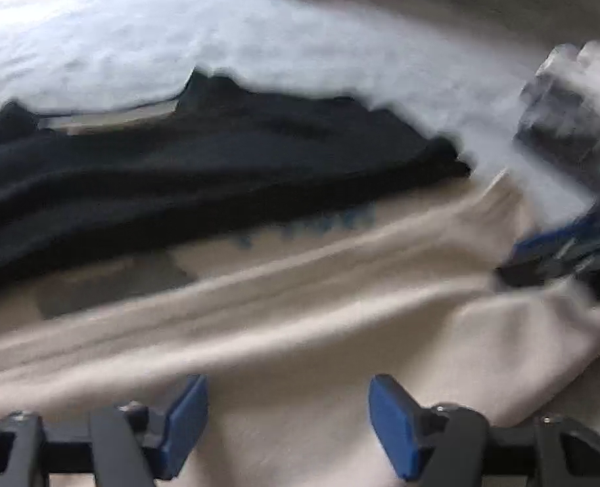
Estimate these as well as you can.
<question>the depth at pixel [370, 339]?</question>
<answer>I'd estimate 18.8 cm.</answer>
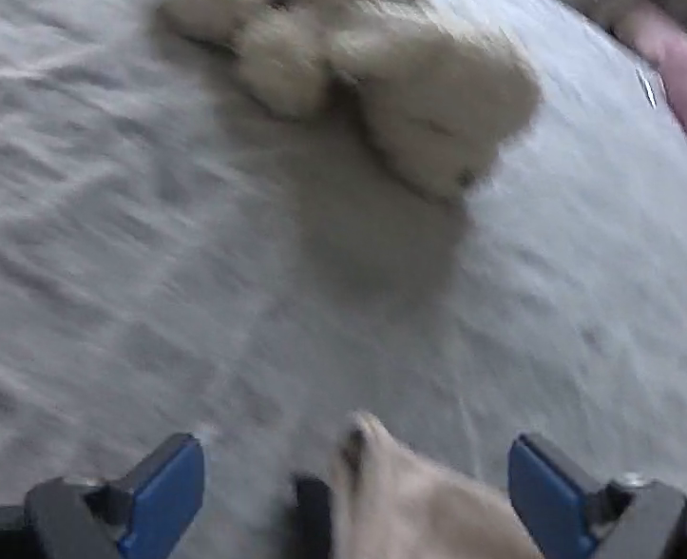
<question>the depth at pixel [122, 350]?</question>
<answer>I'd estimate 27.0 cm.</answer>
